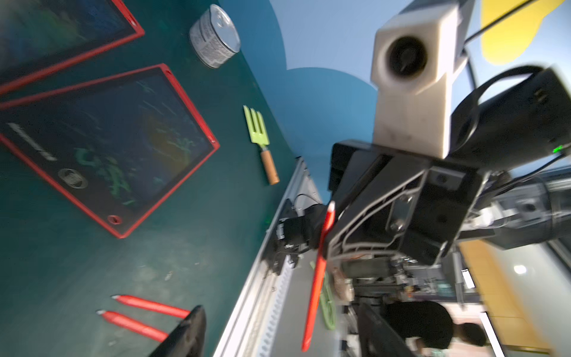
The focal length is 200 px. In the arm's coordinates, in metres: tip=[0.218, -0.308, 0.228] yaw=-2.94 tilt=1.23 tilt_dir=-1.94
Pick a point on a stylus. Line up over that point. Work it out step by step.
Stylus: at (318, 278)
Going straight down, the gripper lands at: (106, 301)
Error right in the picture ≈ 0.035 m
Error up in the picture ≈ 0.013 m
Picture right, in the arm's axes = (cos(yaw), sin(yaw)) = (cos(-2.94), sin(-2.94)) = (-0.980, -0.200)
Picture up, in the arm's axes = (-sin(yaw), cos(yaw)) = (0.200, -0.980)
Move = error right · picture right + error up · picture up = 0.035 · (-0.980, -0.200) + 0.013 · (0.200, -0.980) = (-0.032, -0.020) m
Target = tip + move = (0.218, -0.308) + (-0.032, -0.020) = (0.186, -0.328) m
Distance to move = √((-0.032)² + (-0.020)²) = 0.038 m
Lined up before moving (within 0.02 m)? 0.038 ≥ 0.02, so no
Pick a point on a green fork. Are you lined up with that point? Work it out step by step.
Green fork: at (258, 129)
Going straight down, the gripper lands at: (106, 301)
Error right in the picture ≈ 0.195 m
Error up in the picture ≈ 0.347 m
Picture right, in the arm's axes = (cos(yaw), sin(yaw)) = (cos(-2.94), sin(-2.94)) = (-0.980, -0.200)
Picture up, in the arm's axes = (-sin(yaw), cos(yaw)) = (0.200, -0.980)
Move = error right · picture right + error up · picture up = 0.195 · (-0.980, -0.200) + 0.347 · (0.200, -0.980) = (-0.122, -0.379) m
Target = tip + move = (0.218, -0.308) + (-0.122, -0.379) = (0.096, -0.687) m
Distance to move = √((-0.122)² + (-0.379)²) = 0.398 m
Lined up (within 0.02 m)? 0.398 ≥ 0.02, so no
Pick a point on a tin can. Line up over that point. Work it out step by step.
Tin can: at (215, 37)
Going straight down, the gripper lands at: (106, 301)
Error right in the picture ≈ 0.017 m
Error up in the picture ≈ 0.384 m
Picture right, in the arm's axes = (cos(yaw), sin(yaw)) = (cos(-2.94), sin(-2.94)) = (-0.980, -0.200)
Picture up, in the arm's axes = (-sin(yaw), cos(yaw)) = (0.200, -0.980)
Move = error right · picture right + error up · picture up = 0.017 · (-0.980, -0.200) + 0.384 · (0.200, -0.980) = (0.060, -0.380) m
Target = tip + move = (0.218, -0.308) + (0.060, -0.380) = (0.278, -0.688) m
Distance to move = √(0.060² + (-0.380)²) = 0.385 m
Lined up before moving (within 0.02 m)? 0.385 ≥ 0.02, so no
